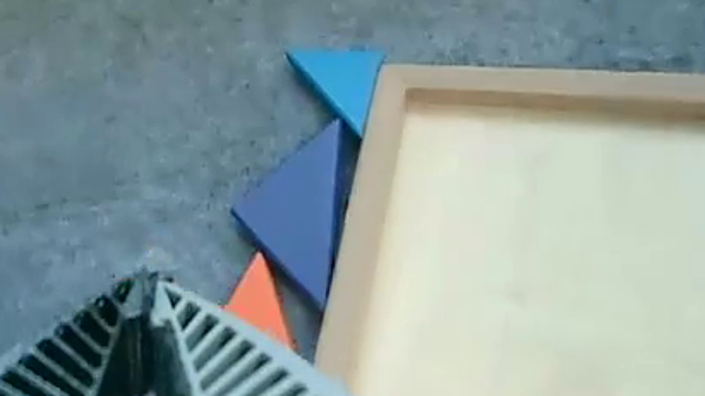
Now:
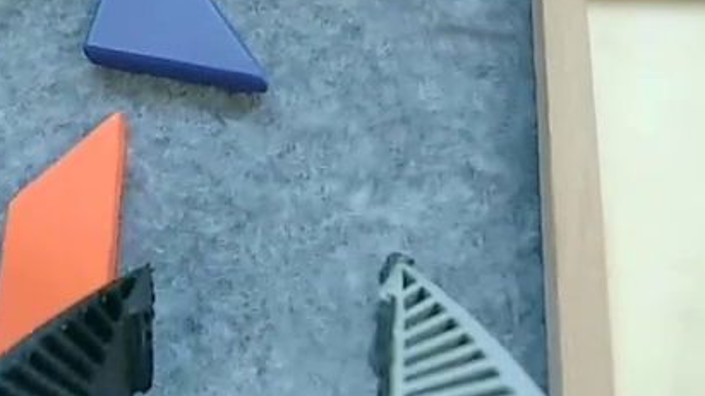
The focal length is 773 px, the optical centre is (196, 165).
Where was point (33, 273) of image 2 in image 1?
hidden
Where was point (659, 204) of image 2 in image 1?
out of view
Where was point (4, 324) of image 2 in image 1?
out of view
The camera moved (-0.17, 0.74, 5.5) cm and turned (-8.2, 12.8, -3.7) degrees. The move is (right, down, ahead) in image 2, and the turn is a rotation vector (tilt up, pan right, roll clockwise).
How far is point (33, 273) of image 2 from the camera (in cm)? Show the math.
Match in image 1: hidden, so can't triangulate
Depth ≈ 17.3 cm
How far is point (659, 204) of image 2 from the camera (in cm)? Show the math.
Match in image 1: out of view, so can't triangulate
Depth ≈ 16.5 cm
